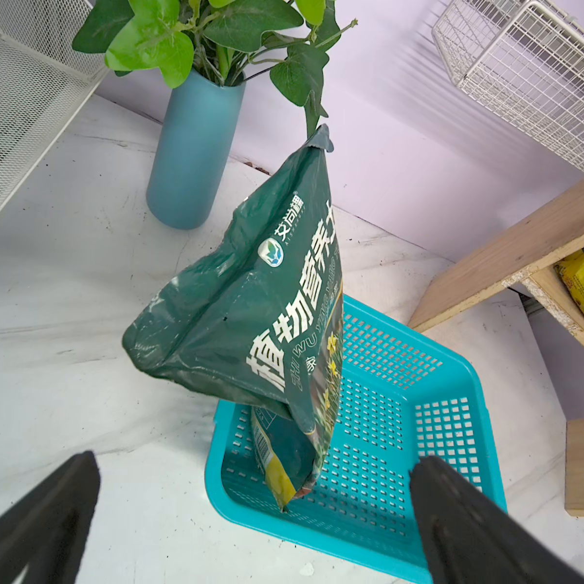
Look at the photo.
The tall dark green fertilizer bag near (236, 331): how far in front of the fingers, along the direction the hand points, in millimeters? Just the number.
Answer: 76
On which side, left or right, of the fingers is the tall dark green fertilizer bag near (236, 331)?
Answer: left
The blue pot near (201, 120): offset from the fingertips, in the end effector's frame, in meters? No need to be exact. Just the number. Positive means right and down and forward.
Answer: -0.07, -0.08, 0.34
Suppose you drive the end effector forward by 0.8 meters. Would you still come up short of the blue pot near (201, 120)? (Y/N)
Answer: N.
